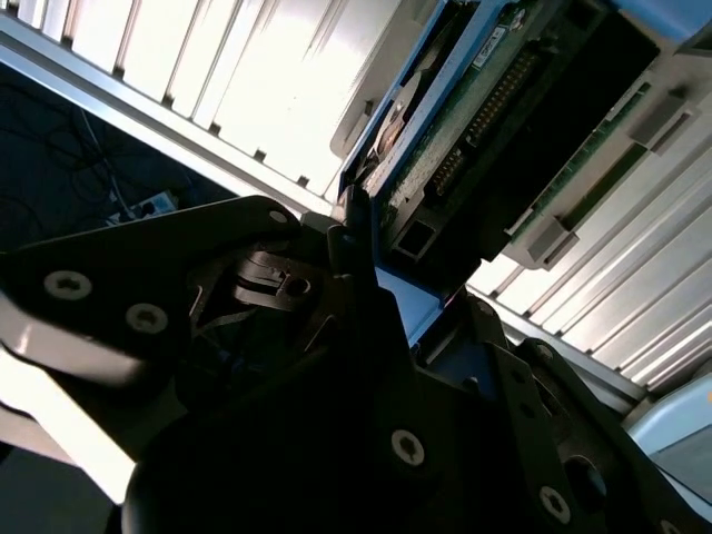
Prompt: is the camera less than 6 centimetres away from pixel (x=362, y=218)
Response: No

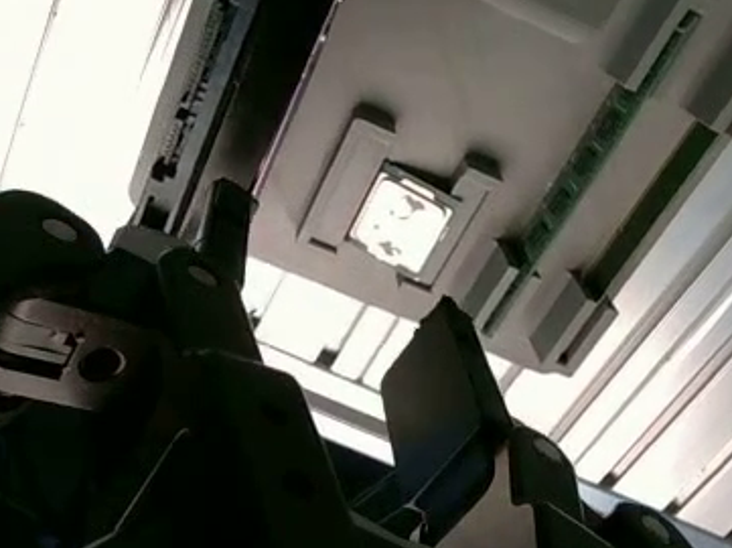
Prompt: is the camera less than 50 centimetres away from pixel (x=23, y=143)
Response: Yes

